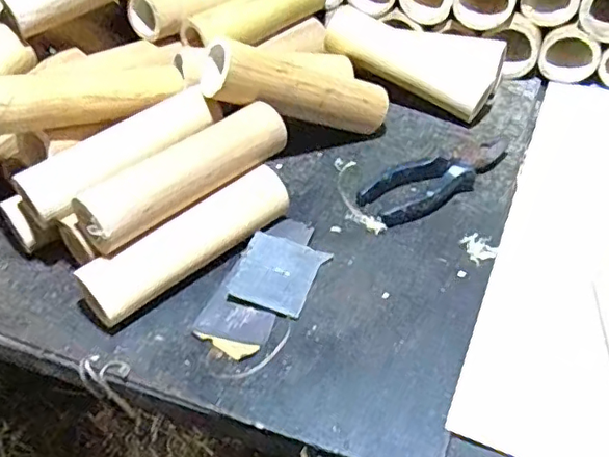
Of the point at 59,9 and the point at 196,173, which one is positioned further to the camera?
the point at 59,9

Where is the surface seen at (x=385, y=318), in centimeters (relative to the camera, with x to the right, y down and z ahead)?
(6.0, 6.8, 44.9)

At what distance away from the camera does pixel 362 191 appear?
0.54 meters

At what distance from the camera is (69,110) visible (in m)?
0.48

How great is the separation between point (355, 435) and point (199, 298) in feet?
0.55

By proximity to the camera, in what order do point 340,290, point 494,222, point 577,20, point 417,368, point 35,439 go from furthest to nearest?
point 35,439 → point 577,20 → point 494,222 → point 340,290 → point 417,368

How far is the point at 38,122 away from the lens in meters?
0.47

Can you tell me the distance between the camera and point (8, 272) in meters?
0.51

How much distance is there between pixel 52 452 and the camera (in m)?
0.86

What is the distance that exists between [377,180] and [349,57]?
17.9cm

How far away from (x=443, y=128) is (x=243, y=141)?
238mm

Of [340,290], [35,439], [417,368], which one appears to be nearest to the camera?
[417,368]

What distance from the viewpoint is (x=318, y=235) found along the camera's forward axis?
518 millimetres

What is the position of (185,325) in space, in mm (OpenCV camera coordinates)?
(-91, 74, 457)

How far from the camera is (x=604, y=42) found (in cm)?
62.8

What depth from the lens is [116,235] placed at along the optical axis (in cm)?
43.5

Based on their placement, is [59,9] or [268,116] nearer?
[268,116]

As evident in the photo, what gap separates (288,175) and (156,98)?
0.14 m

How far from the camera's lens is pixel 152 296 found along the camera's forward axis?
1.511 ft

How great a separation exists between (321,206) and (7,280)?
276 millimetres

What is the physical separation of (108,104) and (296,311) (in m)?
0.23

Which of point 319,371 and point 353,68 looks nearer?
point 319,371

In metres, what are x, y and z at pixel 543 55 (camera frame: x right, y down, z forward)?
(0.262, -0.190, 0.658)
